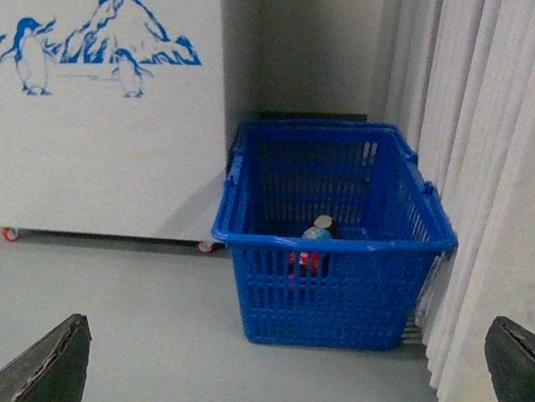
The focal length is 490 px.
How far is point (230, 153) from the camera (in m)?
0.91
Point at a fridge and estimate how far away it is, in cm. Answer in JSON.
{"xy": [94, 50], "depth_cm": 79.2}
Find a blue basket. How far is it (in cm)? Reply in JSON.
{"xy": [345, 292], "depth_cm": 72.8}
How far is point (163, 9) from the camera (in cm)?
74.6
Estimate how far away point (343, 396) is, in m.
0.74
